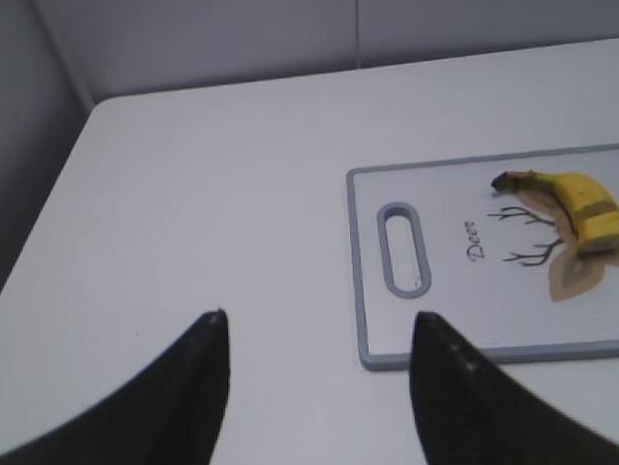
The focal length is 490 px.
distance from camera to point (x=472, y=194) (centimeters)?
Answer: Around 48.6 cm
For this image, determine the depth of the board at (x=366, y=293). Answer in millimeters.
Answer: Around 424 mm
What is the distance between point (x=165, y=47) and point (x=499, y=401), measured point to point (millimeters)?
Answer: Around 692 mm
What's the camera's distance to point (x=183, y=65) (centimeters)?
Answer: Around 69.0 cm
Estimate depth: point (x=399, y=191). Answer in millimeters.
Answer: Around 502 mm
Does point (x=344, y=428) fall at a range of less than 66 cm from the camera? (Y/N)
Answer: Y
